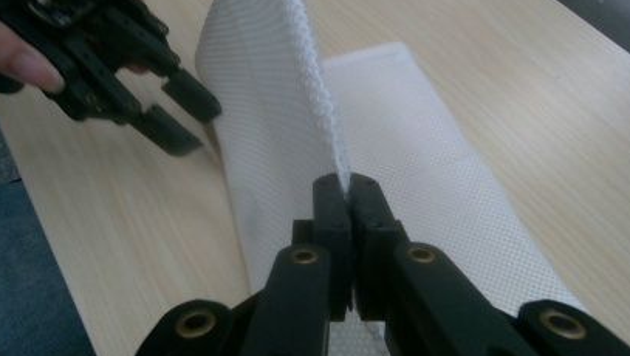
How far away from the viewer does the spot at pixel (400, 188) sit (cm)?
28.3cm, roughly.
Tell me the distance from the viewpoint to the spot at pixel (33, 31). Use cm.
16.8cm from the camera.
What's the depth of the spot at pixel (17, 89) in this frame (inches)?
It's roughly 8.7in from the lens.
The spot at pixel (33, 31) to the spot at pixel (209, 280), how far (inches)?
That's roughly 6.9in.
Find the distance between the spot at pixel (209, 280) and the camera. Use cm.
Around 23.4cm.
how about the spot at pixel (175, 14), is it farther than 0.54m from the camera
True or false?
False
